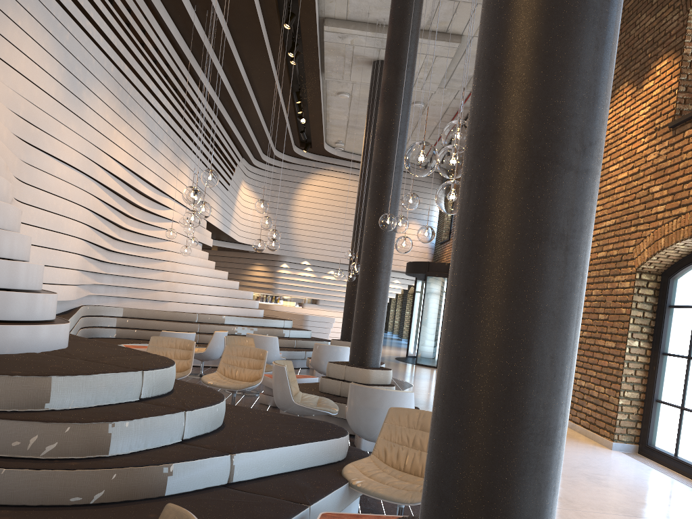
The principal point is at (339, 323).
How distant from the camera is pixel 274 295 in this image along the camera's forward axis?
20.1m

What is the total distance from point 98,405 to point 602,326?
6.87 metres

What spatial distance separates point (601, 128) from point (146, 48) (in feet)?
27.7

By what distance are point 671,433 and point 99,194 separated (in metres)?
7.31

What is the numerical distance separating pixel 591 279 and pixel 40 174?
23.1ft

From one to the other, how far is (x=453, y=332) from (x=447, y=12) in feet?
30.4

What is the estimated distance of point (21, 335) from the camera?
3403 millimetres

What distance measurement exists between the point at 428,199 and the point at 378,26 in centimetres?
1022

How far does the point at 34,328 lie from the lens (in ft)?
11.4

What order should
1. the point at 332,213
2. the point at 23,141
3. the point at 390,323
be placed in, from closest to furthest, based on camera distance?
the point at 23,141, the point at 332,213, the point at 390,323

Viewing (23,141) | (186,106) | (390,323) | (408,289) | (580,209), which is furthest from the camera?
(390,323)

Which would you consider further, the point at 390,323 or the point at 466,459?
the point at 390,323

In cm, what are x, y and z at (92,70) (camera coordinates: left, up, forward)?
(271, 279, 656)

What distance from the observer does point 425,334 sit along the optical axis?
51.8 ft

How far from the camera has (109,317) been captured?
10.00 metres

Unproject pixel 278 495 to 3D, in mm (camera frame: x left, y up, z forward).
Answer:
(320, -900, 3123)

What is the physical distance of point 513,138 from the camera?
5.04 ft

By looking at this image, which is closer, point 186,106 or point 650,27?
point 650,27

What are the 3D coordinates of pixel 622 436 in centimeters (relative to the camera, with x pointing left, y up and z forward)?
(-348, -139, 732)

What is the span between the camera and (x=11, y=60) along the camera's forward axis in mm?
4993

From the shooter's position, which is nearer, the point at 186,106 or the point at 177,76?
the point at 177,76

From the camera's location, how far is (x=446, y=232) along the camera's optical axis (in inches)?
810

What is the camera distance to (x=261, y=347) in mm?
9522
